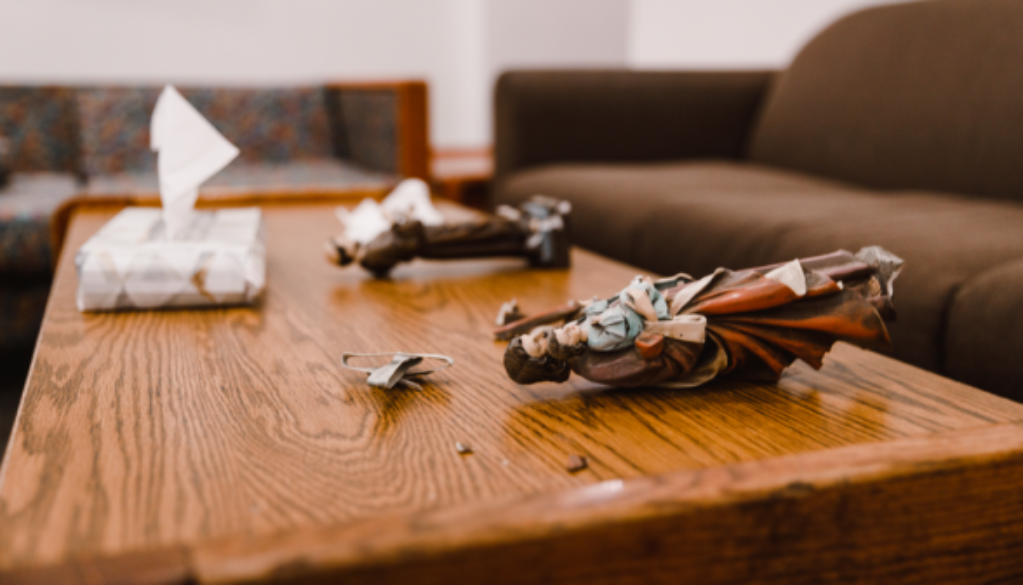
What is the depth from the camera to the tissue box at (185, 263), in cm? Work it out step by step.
Edge pixels: (75, 261), (266, 251)
Actual size parallel to the image plane ~ 20.3 cm
Apparent size = sqrt((266 - 75)**2 + (261 - 251)**2) = 191 px
Focal length ~ 750 px
Depth = focal length * actual size / apparent size = 750 * 20.3 / 191 = 79.7 cm
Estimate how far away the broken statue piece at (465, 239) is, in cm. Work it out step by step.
Edge pixels: (329, 243), (567, 233)
Actual size parallel to the image plane ~ 30.8 cm
Apparent size = sqrt((567 - 329)**2 + (243 - 233)**2) = 238 px
Depth = focal length * actual size / apparent size = 750 * 30.8 / 238 = 97.1 cm
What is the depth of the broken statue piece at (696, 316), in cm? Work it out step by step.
Edge pixels: (504, 353), (892, 305)
Actual size parallel to the image plane ~ 27.2 cm
Apparent size = sqrt((892 - 504)**2 + (353 - 305)**2) = 391 px
Depth = focal length * actual size / apparent size = 750 * 27.2 / 391 = 52.2 cm
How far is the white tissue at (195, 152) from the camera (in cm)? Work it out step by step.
Edge pixels: (169, 85), (169, 238)
Actual size parallel to the image plane ~ 17.5 cm
Apparent size = 238 - 85 = 153 px
Depth = focal length * actual size / apparent size = 750 * 17.5 / 153 = 85.8 cm
